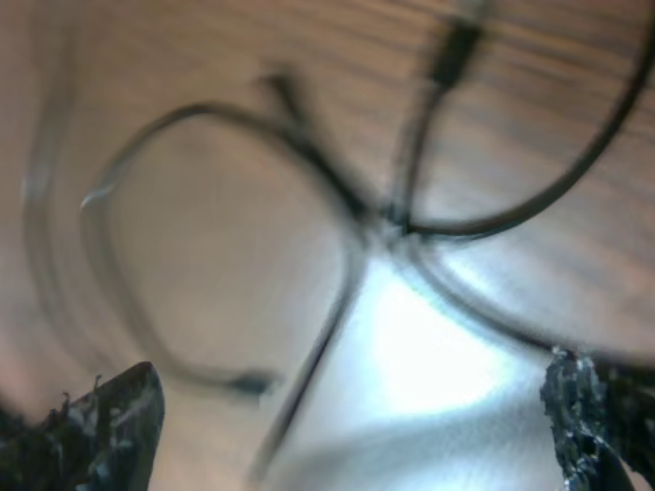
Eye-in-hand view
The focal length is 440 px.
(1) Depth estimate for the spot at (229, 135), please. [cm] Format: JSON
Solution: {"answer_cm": 22.0}
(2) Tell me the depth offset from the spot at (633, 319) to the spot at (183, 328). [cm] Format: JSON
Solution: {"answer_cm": 13.8}
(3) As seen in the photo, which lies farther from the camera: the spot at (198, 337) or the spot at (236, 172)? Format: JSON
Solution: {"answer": "spot at (198, 337)"}
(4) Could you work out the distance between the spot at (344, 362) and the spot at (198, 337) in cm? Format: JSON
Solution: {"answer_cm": 10.7}
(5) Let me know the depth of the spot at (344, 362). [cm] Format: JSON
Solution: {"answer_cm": 22.1}
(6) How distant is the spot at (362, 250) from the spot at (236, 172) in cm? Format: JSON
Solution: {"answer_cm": 7.7}
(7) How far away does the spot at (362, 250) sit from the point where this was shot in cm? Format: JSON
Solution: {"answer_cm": 19.7}
